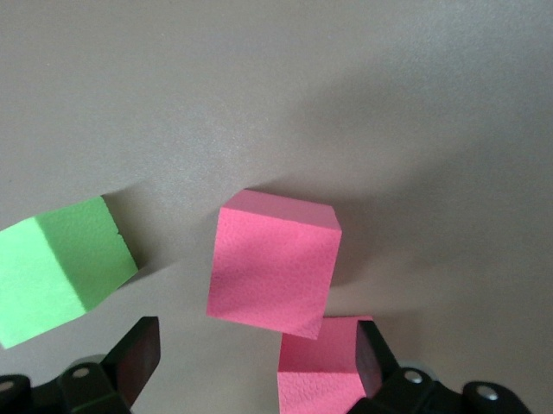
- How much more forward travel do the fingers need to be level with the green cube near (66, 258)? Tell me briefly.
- 2 cm.
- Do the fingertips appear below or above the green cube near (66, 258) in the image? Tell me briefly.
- The fingertips appear below the green cube near (66, 258) in the image.
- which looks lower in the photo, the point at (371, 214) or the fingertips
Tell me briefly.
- In the photo, the fingertips appear lower than the point at (371, 214).
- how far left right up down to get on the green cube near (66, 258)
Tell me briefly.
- Shift 10 cm left and 4 cm up.
